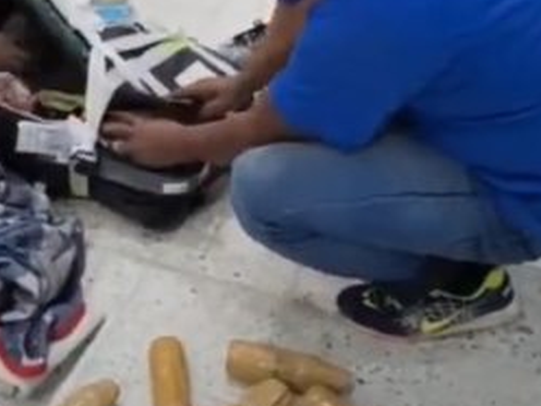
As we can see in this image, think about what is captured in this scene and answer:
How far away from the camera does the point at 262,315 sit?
62.2 inches

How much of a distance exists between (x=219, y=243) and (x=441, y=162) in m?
0.47

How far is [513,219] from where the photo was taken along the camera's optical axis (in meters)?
1.41

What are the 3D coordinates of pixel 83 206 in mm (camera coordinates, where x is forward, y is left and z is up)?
(1737, 336, -6)

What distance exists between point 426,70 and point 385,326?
0.50 m

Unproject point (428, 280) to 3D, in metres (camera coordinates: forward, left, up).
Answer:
(1.55, -0.24, -0.12)

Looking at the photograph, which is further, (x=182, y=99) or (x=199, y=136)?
(x=182, y=99)

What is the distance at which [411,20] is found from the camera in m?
1.14

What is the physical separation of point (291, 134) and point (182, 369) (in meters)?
0.38

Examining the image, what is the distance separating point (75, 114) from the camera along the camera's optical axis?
176cm

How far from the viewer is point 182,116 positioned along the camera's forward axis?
5.58 feet

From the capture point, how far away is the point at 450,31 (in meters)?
1.15

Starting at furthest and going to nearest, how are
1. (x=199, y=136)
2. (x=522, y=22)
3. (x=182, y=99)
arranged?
(x=182, y=99)
(x=199, y=136)
(x=522, y=22)

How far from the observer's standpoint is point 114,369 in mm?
1460

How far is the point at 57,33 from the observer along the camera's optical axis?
68.5 inches

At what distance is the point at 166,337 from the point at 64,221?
0.27m

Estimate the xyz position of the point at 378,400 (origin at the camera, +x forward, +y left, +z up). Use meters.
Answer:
(1.47, -0.15, -0.28)

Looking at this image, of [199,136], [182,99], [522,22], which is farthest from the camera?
[182,99]

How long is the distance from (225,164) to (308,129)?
35 cm

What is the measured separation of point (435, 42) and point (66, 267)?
0.67m

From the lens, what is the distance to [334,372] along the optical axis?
145 cm

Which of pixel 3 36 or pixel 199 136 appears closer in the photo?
pixel 199 136

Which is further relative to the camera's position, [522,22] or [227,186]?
[227,186]
